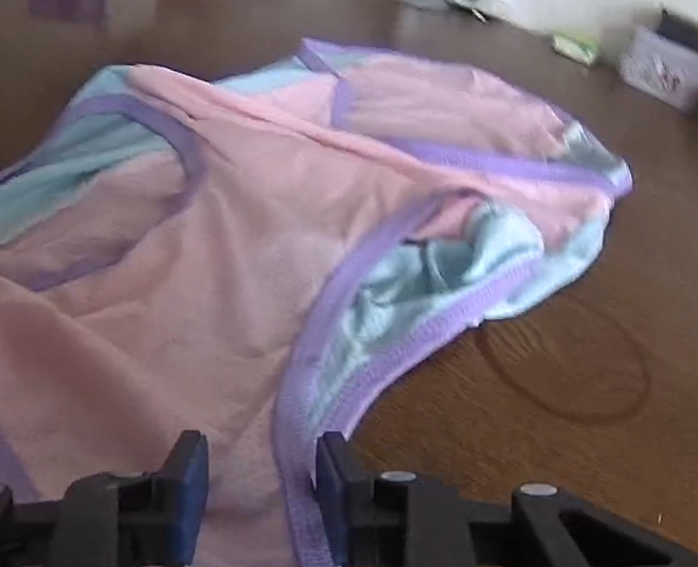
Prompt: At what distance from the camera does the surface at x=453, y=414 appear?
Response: Seen from the camera, the surface at x=453, y=414 lies at a depth of 8.1 inches.

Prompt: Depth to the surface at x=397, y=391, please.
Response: The camera sees the surface at x=397, y=391 at a depth of 8.2 inches.

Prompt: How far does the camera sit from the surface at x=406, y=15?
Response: The range from the camera to the surface at x=406, y=15 is 26.3 inches.

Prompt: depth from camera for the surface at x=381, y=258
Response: The z-distance from the camera to the surface at x=381, y=258 is 9.9 inches.

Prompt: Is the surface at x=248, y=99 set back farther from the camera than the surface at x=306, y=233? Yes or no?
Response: Yes.

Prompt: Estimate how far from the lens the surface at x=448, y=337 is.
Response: Measured from the camera, the surface at x=448, y=337 is 9.0 inches away.

